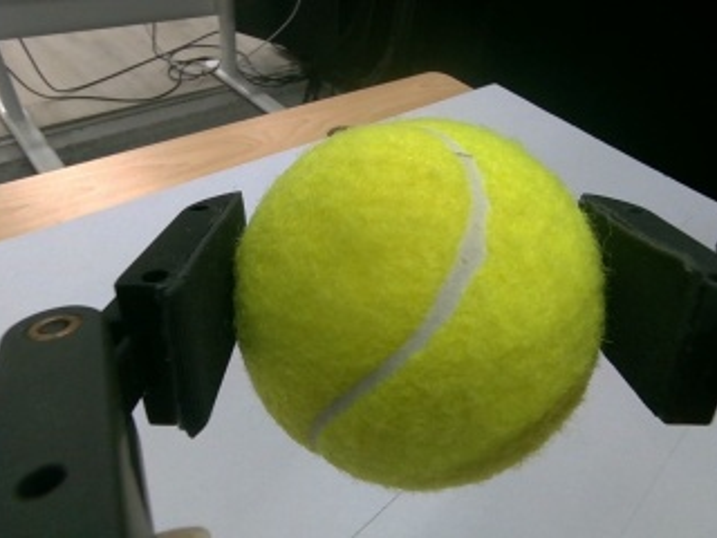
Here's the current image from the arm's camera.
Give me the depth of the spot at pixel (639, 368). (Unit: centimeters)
8.6 centimeters.
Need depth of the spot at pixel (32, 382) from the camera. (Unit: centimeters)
Around 6.2 centimeters.
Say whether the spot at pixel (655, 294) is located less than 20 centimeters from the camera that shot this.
yes
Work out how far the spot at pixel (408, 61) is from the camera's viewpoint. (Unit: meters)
About 1.629 meters from the camera.
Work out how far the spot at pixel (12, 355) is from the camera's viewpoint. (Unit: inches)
2.6 inches or so.
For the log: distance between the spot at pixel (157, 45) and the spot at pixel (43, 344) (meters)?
About 2.566 meters, straight-line.
